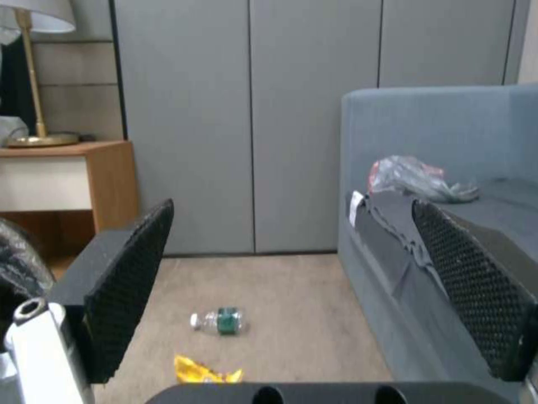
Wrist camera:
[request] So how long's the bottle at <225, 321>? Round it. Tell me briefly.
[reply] Looks like 7 inches.
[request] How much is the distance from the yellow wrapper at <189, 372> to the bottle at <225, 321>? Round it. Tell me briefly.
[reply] It's about 7 inches.
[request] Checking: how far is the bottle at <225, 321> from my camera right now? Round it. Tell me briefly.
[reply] Estimated at 34 inches.
